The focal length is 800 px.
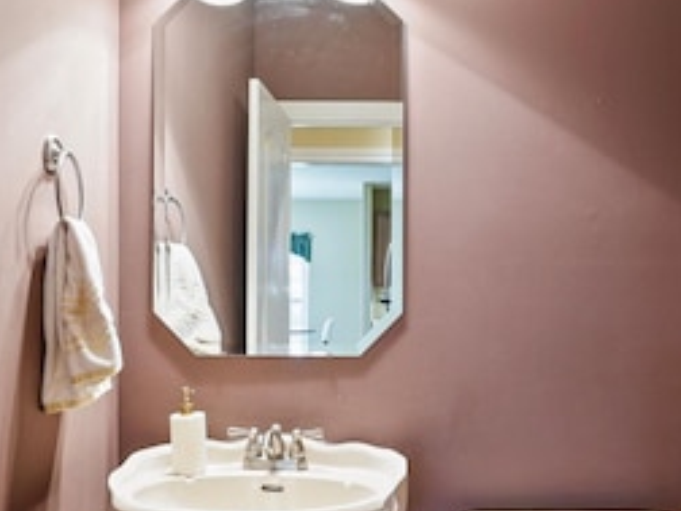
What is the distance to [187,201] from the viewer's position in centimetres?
194

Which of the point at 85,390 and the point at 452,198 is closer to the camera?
the point at 85,390

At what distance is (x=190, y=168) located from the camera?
195cm

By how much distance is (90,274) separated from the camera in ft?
4.99

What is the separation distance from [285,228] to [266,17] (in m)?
0.50

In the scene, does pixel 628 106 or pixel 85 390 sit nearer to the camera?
pixel 85 390

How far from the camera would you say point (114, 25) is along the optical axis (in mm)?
1943

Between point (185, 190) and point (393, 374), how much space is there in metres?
0.66

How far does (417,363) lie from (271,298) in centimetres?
38

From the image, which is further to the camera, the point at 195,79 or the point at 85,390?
the point at 195,79

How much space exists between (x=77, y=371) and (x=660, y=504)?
130 centimetres

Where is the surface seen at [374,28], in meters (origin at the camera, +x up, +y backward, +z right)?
(0.53, -1.92, 0.08)

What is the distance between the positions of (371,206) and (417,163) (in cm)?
15

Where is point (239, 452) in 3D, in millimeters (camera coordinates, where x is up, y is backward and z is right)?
(-451, -1817, -227)

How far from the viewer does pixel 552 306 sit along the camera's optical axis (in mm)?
1841

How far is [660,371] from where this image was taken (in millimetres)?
1811

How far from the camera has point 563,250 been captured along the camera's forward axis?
1.85 meters

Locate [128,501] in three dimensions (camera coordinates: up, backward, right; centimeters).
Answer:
(-45, -147, -39)

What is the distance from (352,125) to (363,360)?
0.55 m

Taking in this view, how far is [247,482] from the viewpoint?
174 centimetres

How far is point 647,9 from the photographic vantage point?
186 cm
